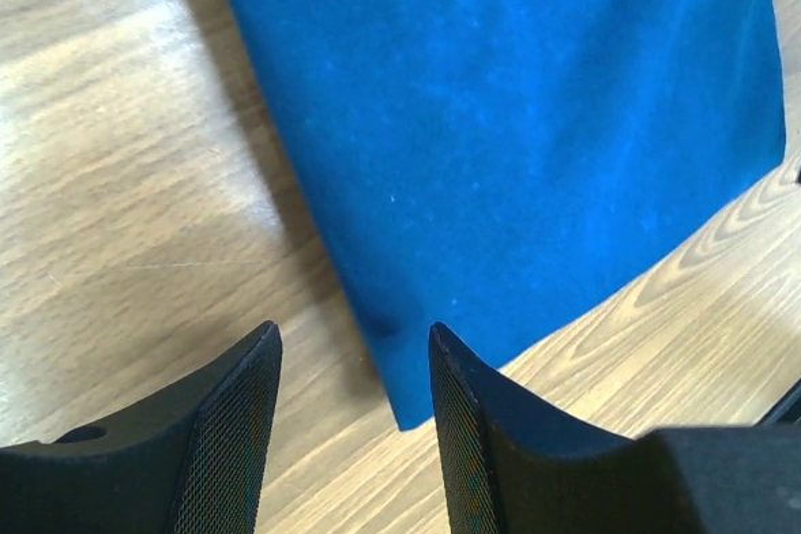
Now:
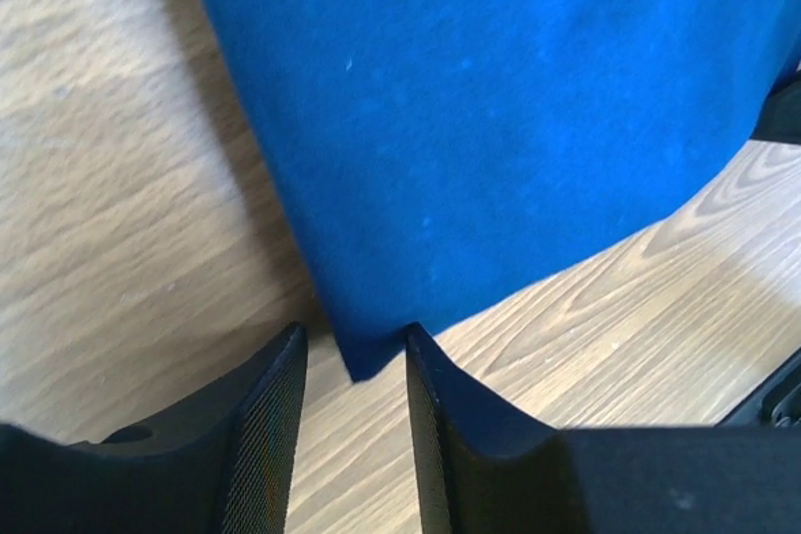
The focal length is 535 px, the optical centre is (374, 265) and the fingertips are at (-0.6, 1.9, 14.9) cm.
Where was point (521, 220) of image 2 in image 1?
[526, 292]
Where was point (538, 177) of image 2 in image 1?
[538, 260]
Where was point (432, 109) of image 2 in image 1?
[454, 221]
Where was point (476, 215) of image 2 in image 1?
[492, 293]
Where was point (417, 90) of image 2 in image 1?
[442, 209]
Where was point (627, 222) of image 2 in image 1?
[612, 282]
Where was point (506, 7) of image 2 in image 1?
[501, 143]
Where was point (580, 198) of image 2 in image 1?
[573, 270]
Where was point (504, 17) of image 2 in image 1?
[501, 149]
